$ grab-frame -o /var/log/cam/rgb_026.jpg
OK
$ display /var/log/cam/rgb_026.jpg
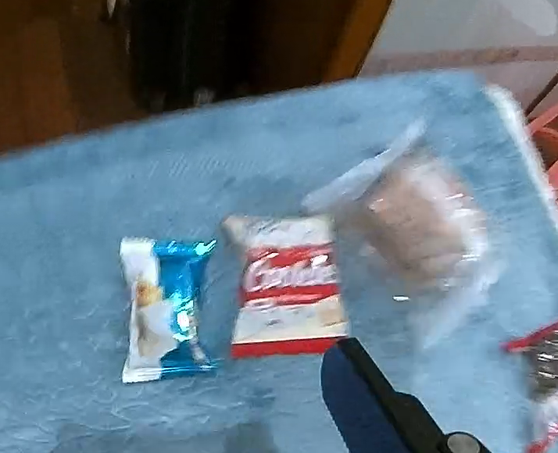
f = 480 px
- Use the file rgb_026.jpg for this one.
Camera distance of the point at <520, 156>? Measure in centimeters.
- ~38 cm.
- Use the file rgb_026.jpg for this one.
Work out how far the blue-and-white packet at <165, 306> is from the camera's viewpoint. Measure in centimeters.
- ~25 cm.
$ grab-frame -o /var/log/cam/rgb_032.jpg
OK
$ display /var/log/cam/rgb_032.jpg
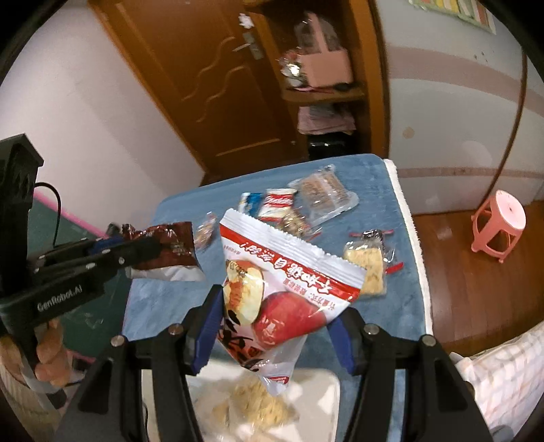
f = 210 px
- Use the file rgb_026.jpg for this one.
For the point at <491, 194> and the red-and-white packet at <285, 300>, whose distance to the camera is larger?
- The point at <491, 194>.
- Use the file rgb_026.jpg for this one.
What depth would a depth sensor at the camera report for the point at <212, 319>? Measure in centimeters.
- ~27 cm.
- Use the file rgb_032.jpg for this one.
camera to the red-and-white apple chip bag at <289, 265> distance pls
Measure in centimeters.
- ~10 cm.
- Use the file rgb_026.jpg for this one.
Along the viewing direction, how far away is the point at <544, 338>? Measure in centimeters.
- ~31 cm.
